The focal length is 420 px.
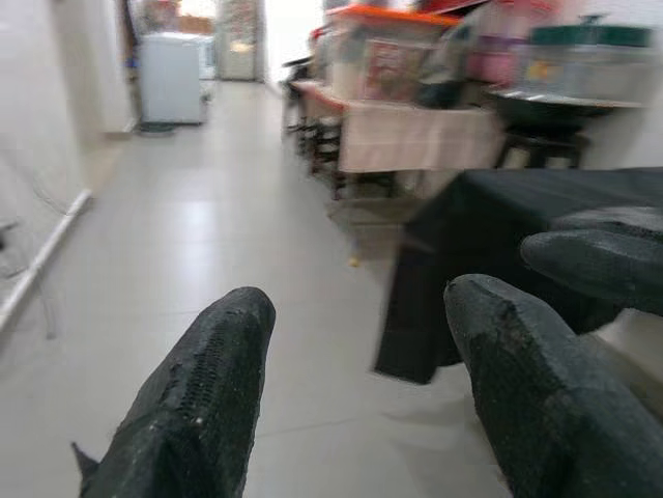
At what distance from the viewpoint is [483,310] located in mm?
84

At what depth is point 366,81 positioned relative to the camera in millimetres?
1275

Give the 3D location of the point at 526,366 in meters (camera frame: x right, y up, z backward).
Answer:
(0.030, -0.019, -0.067)

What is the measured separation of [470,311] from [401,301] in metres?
0.774

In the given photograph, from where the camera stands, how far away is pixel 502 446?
2.81 inches

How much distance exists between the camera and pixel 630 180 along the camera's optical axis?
33.38 inches

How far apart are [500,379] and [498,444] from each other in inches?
0.46

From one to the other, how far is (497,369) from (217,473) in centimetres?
4.9

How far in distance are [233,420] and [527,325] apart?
2.04 inches

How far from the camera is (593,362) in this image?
6.3 centimetres

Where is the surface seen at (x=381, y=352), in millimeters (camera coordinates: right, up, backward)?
(98, -225, -905)

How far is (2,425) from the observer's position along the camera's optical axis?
0.959 m

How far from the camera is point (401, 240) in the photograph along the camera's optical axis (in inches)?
32.87

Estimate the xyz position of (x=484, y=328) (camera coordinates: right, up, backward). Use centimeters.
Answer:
(2.8, -1.5, -7.9)

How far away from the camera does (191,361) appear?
0.069 meters

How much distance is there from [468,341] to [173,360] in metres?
0.056

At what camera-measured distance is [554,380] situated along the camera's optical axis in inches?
2.40
